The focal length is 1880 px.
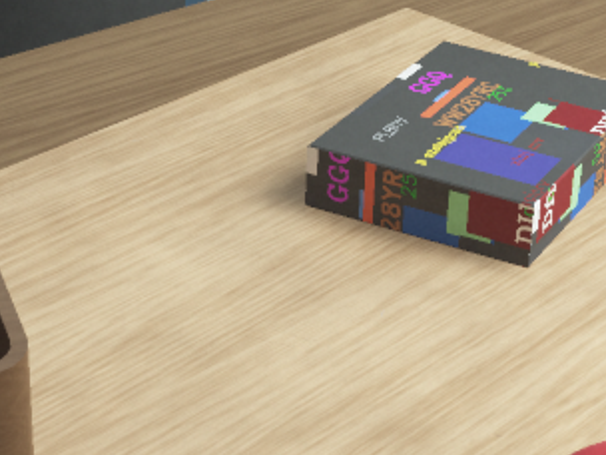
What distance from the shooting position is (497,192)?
0.758 meters

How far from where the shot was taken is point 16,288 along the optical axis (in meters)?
0.736

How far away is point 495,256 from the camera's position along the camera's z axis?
76.7 cm

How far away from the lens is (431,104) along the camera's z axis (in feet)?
2.724

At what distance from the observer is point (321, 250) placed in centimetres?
77.0
